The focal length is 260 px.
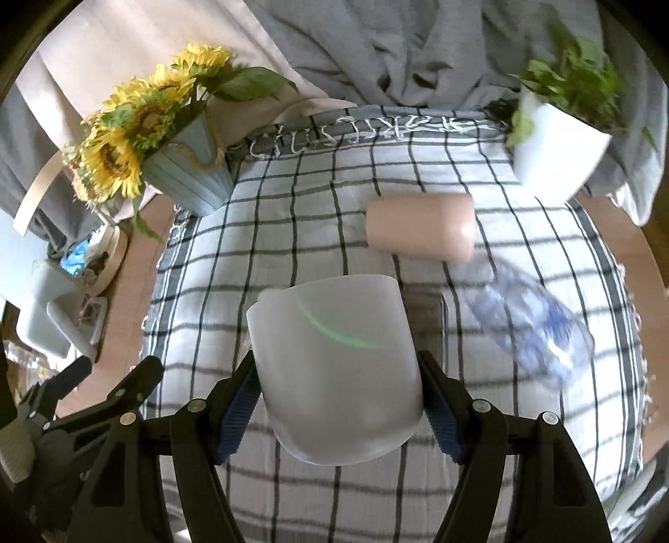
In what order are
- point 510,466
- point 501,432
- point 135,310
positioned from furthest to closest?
point 135,310 → point 510,466 → point 501,432

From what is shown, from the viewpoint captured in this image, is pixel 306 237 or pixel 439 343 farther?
pixel 306 237

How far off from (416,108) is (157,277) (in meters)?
0.52

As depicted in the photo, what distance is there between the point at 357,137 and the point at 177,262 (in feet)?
1.18

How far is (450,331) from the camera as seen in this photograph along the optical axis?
9.15 inches

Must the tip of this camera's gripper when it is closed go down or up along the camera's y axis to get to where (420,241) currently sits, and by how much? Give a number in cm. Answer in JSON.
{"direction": "up", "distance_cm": 8.0}

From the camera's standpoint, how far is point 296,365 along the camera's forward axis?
0.08 meters

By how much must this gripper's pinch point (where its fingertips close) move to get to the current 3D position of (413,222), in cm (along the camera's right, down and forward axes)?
(6.9, -9.8, 10.0)

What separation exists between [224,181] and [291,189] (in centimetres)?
12.1

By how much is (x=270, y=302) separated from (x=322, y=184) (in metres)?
0.31

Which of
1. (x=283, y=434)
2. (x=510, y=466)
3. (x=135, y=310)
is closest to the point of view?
(x=283, y=434)

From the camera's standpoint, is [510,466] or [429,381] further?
[510,466]

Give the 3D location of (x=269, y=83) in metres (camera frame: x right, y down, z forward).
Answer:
(-0.096, -0.283, 0.266)

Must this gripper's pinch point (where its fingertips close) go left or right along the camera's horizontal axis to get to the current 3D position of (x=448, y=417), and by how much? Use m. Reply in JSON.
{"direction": "right", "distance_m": 0.034}

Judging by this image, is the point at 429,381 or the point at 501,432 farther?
the point at 429,381

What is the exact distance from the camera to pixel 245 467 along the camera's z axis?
0.676ft

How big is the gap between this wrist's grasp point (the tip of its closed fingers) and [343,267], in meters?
0.17

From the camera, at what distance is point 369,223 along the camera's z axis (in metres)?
0.25

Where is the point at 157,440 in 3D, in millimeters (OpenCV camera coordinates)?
(-59, 50, 57)

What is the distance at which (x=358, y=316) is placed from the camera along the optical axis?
0.274ft

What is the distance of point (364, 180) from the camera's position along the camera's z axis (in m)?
0.34

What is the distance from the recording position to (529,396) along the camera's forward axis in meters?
0.18

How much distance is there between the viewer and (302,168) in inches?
15.10

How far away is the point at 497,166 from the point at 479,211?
119 mm

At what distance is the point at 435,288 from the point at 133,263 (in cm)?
53.3

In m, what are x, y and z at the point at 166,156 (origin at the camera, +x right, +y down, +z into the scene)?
(-0.223, -0.170, 0.247)

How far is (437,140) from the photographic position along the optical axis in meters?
0.35
